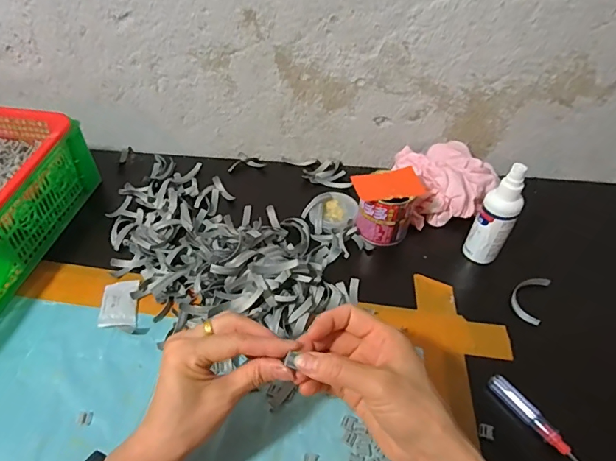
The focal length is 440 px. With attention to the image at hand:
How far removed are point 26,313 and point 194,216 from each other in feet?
0.763

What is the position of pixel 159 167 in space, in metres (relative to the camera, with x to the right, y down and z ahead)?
(-0.230, -0.096, 0.663)

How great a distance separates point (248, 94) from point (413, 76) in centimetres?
22.2

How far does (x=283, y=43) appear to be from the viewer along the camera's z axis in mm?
575

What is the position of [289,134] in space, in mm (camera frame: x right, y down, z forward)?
(-30, -142, 664)

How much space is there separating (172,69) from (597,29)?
0.520m

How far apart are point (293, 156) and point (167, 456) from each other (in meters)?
0.488

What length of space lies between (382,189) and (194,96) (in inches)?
12.14

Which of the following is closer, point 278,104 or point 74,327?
point 74,327

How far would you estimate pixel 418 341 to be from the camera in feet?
1.530

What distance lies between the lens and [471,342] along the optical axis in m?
0.471

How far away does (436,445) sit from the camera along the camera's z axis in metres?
0.289

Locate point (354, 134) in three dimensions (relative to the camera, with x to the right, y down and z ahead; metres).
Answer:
(0.065, -0.138, 0.655)

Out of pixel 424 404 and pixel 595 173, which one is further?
pixel 595 173

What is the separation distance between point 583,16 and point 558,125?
0.452 feet

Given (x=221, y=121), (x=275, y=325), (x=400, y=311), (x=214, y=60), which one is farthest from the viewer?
(x=221, y=121)

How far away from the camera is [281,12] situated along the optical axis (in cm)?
55.1

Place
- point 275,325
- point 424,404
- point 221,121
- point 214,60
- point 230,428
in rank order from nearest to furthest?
point 424,404
point 230,428
point 275,325
point 214,60
point 221,121

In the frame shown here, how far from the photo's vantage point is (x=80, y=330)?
1.472 feet

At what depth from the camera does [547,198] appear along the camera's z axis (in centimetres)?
64.7

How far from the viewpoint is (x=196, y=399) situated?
11.56 inches

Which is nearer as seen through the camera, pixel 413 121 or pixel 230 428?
pixel 230 428

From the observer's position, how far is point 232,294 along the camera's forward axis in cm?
45.9
